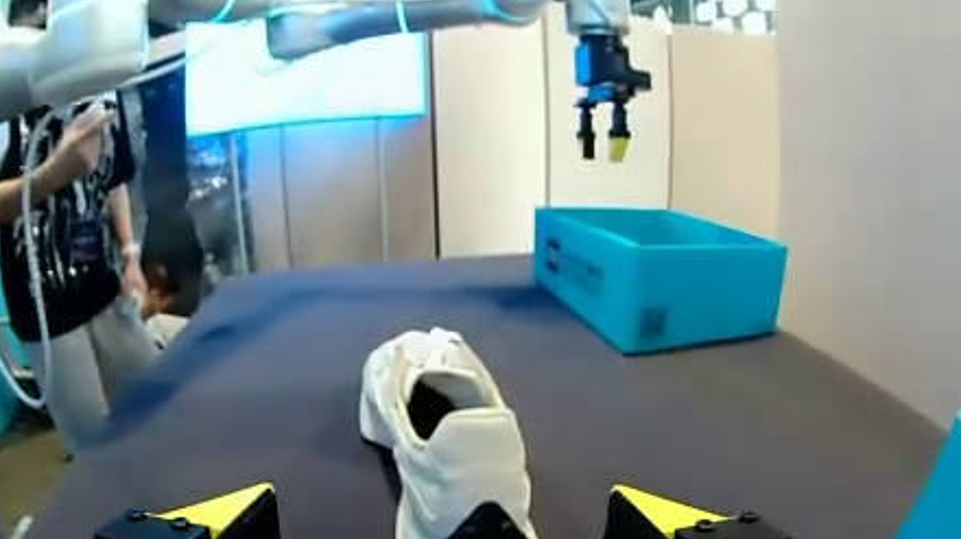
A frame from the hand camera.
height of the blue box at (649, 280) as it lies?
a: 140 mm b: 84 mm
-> a: 140 mm
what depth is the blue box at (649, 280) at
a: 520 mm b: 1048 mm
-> a: 520 mm
